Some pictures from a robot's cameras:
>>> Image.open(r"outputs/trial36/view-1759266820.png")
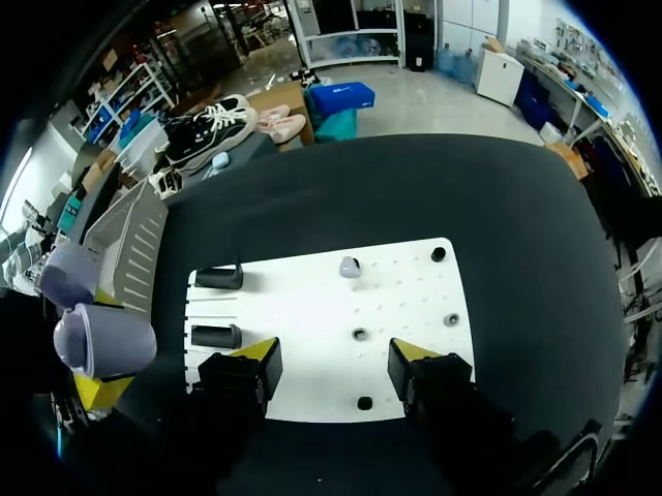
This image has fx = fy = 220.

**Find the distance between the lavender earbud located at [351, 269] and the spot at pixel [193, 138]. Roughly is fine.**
About 24 in.

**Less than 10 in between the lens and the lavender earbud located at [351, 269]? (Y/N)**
Y.

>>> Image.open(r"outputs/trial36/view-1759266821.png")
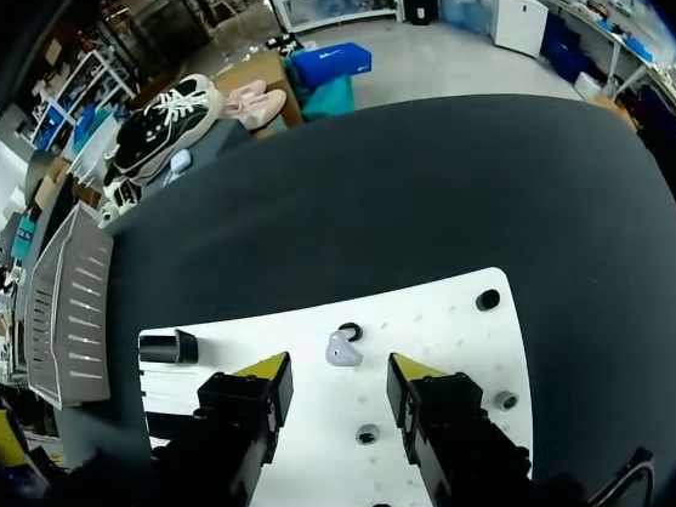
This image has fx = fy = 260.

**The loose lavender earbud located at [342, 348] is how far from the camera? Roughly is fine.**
4 in or so.

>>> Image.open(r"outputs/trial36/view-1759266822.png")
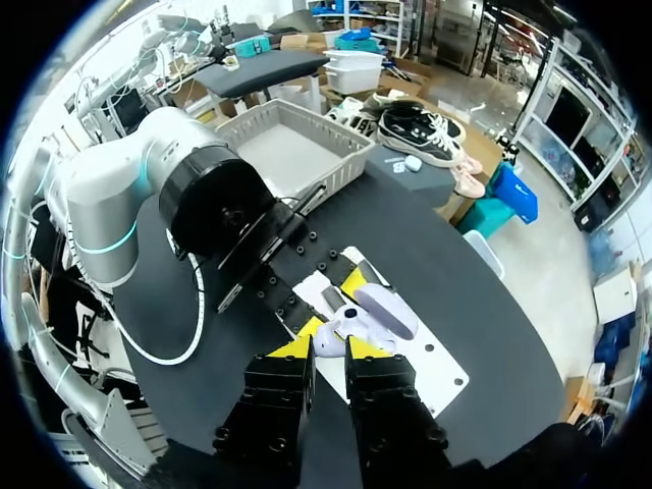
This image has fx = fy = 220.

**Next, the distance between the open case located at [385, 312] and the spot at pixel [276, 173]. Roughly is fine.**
It's about 16 in.

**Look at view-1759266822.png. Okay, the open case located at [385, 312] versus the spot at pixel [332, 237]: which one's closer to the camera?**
That would be the open case located at [385, 312].

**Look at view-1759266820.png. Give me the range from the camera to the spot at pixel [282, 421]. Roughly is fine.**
6 in or so.

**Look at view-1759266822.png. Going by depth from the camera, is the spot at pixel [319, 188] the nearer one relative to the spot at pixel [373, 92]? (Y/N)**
Y.

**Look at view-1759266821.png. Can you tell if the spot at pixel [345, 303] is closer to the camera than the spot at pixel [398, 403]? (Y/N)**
N.

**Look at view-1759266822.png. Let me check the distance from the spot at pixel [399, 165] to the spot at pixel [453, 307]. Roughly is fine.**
About 18 in, straight-line.

